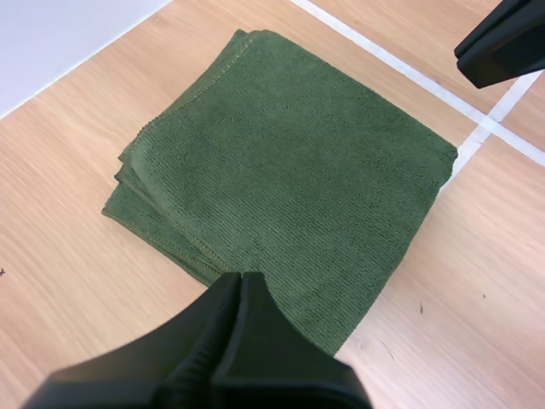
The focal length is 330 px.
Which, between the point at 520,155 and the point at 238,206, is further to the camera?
the point at 520,155

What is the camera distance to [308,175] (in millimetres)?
225

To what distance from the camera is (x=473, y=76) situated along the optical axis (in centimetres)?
15.7

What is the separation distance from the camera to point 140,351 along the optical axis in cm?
6.4

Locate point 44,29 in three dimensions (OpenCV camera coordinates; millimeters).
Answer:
(-219, -162, 308)

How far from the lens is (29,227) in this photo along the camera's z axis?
244 millimetres

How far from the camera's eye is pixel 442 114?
27.6cm

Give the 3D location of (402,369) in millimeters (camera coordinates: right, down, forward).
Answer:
(79, 106, 209)

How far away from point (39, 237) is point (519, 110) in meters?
0.394

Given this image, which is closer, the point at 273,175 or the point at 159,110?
the point at 273,175

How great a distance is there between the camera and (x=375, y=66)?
29.4 centimetres

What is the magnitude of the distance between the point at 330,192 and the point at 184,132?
0.369 feet

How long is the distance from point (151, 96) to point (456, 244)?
0.889 ft

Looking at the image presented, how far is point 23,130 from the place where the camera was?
27.4 centimetres

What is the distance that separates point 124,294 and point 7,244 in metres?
0.099

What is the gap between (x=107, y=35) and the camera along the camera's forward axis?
0.307 m

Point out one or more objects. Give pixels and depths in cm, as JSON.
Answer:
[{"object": "towel", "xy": [282, 170], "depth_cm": 22.7}]

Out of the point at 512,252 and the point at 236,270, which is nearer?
the point at 236,270
